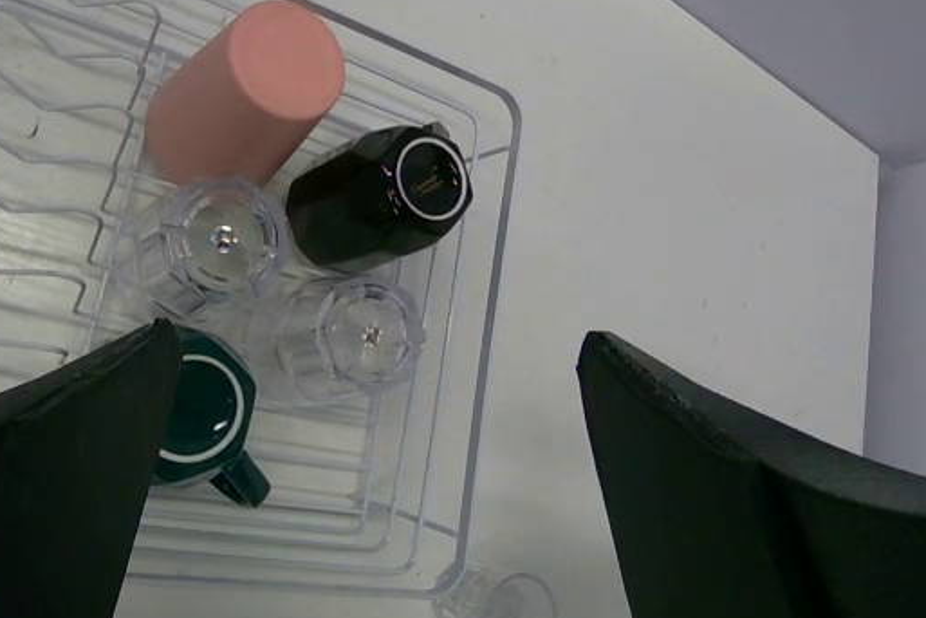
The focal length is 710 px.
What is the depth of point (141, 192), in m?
0.445
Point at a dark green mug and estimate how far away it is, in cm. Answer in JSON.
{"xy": [213, 407], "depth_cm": 31.2}
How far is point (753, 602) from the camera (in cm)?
7.6
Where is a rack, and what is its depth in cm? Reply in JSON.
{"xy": [4, 47], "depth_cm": 41.7}
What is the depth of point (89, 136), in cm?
43.4
